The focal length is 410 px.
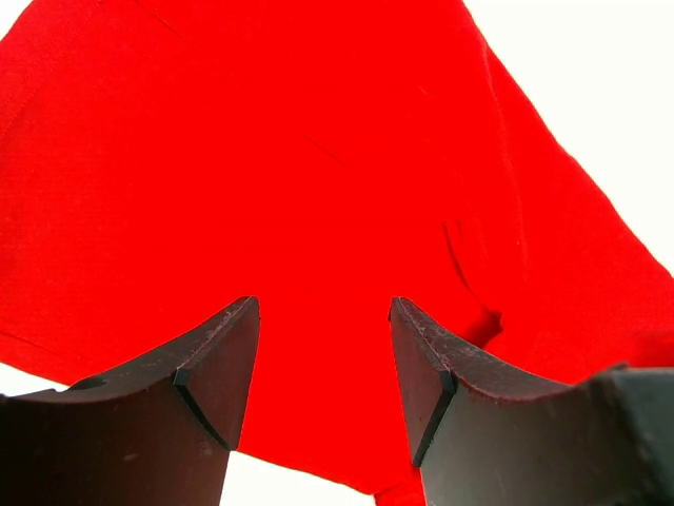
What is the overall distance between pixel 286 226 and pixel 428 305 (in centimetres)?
12.6

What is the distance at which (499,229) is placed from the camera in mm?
310

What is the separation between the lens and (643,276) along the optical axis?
1.224 feet

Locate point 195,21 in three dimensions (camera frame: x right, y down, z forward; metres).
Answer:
(-0.081, -0.133, 0.229)

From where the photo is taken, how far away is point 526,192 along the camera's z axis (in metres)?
0.314

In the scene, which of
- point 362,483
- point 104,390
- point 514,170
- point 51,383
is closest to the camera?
point 104,390

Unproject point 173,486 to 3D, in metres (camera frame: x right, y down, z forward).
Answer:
(-0.036, 0.049, 0.088)

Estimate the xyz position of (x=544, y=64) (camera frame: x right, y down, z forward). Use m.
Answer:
(0.151, -0.142, 0.300)

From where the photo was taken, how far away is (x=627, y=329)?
14.97 inches

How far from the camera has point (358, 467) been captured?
33.9 cm

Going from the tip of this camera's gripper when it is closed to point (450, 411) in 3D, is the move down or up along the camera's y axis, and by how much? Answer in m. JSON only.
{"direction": "down", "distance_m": 0.019}

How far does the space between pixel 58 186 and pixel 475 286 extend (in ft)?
0.940

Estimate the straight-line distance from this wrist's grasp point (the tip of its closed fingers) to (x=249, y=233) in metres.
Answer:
0.134

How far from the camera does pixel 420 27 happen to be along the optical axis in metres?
0.260

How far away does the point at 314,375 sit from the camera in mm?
308

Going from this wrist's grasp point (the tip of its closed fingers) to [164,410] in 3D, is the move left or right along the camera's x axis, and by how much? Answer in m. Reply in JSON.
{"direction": "left", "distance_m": 0.030}

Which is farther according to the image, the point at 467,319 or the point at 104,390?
the point at 467,319

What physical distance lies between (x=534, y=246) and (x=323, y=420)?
0.216m

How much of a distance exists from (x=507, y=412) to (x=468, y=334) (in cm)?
28.5

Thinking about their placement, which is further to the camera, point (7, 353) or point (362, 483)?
point (362, 483)

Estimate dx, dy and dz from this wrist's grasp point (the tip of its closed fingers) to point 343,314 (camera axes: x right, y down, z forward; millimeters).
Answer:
(9, 25, 153)

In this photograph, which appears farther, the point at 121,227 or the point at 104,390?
the point at 121,227

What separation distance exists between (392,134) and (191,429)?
0.225 m

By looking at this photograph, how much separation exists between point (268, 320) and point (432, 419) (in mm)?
197

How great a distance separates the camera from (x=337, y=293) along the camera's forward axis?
296 mm

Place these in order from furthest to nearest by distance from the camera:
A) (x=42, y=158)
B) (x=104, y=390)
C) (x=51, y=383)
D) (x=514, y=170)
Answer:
(x=514, y=170) > (x=51, y=383) > (x=42, y=158) > (x=104, y=390)

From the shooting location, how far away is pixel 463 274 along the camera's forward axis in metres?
0.314
